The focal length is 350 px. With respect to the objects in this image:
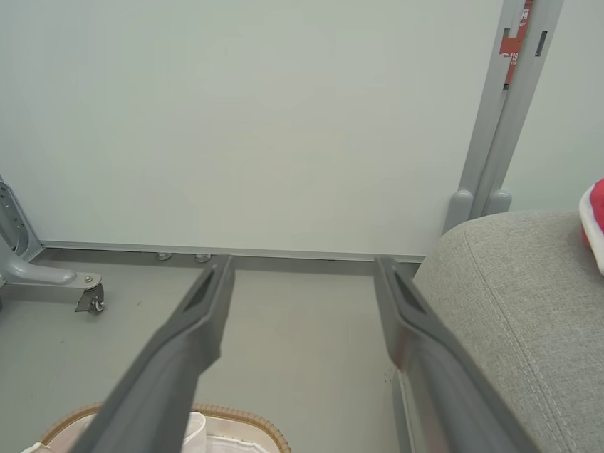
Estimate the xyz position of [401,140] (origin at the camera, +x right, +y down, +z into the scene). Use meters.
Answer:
(0.175, -0.150, 0.626)

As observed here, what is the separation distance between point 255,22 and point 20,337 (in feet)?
2.49

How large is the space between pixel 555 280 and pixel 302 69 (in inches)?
18.29

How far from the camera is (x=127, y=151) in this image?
67.9cm

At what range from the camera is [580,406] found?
0.22 metres

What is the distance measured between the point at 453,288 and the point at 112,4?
0.64m

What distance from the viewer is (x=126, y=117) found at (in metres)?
0.64

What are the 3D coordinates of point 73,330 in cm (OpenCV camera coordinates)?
(-47.4, 21.6, 69.9)

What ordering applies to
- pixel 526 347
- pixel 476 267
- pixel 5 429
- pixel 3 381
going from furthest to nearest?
1. pixel 3 381
2. pixel 5 429
3. pixel 476 267
4. pixel 526 347

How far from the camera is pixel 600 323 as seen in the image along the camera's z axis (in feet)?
0.83

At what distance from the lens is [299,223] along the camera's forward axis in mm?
738

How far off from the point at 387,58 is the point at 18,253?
896 mm

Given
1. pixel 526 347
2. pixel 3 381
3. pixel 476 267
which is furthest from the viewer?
pixel 3 381

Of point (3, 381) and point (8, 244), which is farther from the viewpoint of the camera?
point (8, 244)

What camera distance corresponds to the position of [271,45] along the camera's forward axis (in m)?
0.56

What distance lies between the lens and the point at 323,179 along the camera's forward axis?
680mm

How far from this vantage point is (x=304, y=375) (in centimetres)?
60.3

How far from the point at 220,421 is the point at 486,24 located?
0.66 meters

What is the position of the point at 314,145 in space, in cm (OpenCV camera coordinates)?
(2.3, -14.7, 64.5)

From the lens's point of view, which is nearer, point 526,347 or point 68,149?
point 526,347

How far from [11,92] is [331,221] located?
66.3cm

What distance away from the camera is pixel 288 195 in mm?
703

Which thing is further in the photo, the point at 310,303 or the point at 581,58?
the point at 310,303
